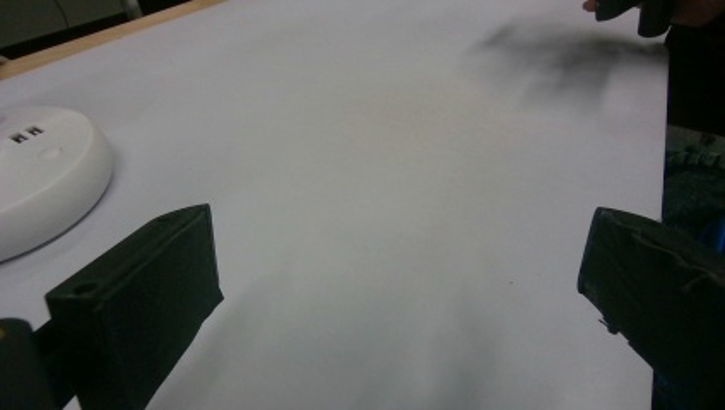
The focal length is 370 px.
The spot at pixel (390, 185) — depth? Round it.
23 cm

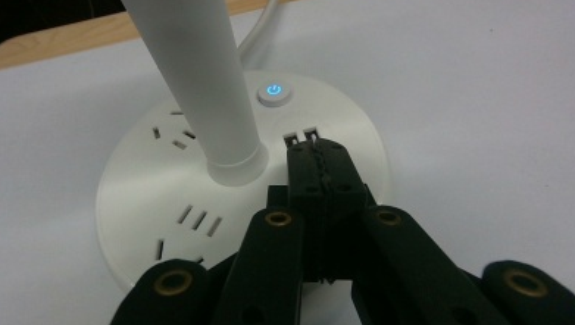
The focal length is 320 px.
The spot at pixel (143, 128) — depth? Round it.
14 cm

